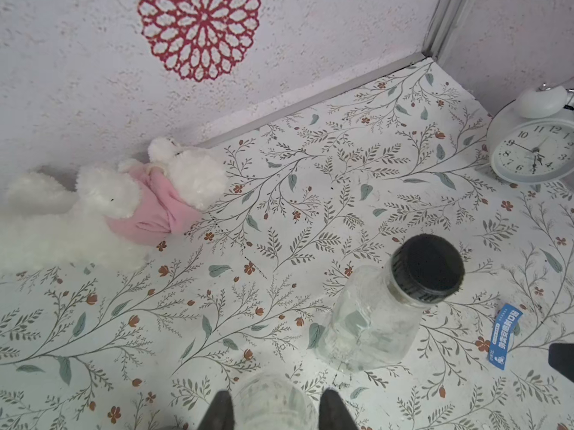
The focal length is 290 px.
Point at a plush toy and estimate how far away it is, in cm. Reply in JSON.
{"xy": [50, 225], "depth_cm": 33.0}
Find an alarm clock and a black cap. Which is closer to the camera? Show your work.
Alarm clock: pixel (542, 131), depth ≈ 37.4 cm
Black cap: pixel (427, 263), depth ≈ 13.0 cm
Depths: 13.0 < 37.4
Closer to the camera: black cap
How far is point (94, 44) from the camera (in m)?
0.361
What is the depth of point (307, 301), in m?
0.388
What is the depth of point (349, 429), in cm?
7.7
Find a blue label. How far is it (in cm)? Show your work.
Position in the image: (508, 316)
Edges: (492, 364), (512, 306)
Size in pixels = √((512 - 492)² + (364 - 306)²) = 61 px
True size ≈ 7.2 cm
Depth = focal length × true size / size in pixels = 290 × 7.2 / 61 = 34.2 cm
